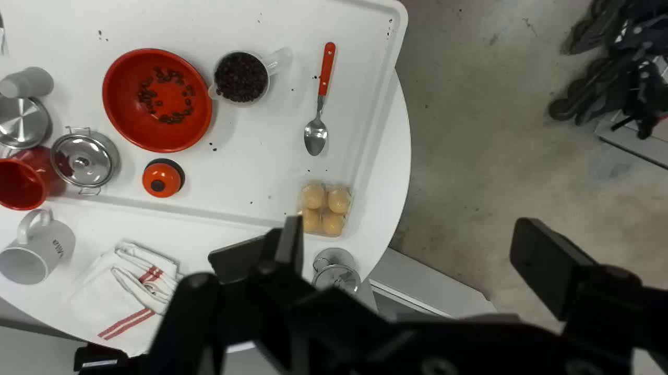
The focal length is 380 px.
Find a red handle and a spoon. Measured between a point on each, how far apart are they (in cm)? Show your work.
Red handle: at (330, 47), depth ≈ 62.1 cm
Spoon: at (316, 129), depth ≈ 67.9 cm
Offset in the image plane ≈ 12.7 cm
Depth offset = 67.9 - 62.1 = 5.8 cm
Total distance = sqrt(offset in the image plane^2 + depth offset^2) = sqrt(12.7^2 + 5.8^2) = 14.0 cm
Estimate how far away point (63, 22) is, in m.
0.59
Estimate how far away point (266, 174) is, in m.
0.72
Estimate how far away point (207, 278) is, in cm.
10.5
